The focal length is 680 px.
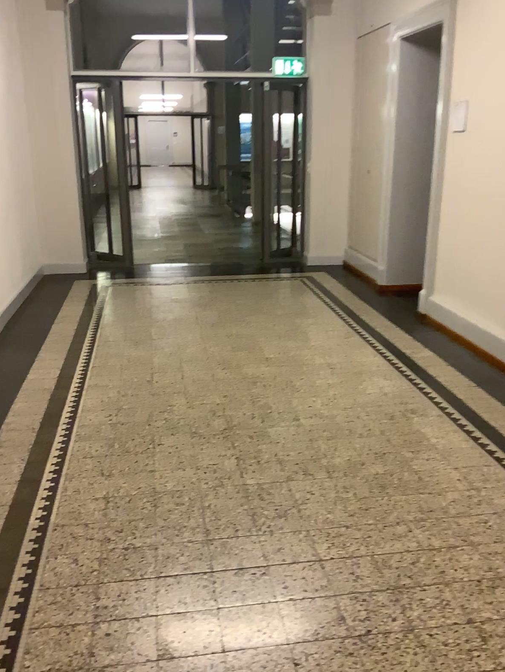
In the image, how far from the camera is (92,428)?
3.64 m

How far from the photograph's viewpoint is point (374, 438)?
3.53m

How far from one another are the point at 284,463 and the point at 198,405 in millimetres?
851

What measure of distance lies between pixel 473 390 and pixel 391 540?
1800mm

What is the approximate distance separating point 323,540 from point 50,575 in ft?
3.33

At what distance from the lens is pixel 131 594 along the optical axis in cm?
231

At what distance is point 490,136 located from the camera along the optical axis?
4418 mm

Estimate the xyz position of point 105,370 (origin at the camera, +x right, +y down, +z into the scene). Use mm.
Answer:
(-969, 230, 4488)

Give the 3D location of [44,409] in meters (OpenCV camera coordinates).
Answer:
(-1.18, 0.42, 3.88)

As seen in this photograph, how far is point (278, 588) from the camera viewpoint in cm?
235

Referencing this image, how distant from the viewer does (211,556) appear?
99.5 inches

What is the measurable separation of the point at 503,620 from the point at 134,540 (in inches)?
52.9

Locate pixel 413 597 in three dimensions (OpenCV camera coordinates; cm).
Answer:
(54, 89, 229)

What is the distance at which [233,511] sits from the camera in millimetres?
2834

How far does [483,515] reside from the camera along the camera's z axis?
2.79 metres

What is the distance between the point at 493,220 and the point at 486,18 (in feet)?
4.28

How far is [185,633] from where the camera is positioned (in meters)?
2.13
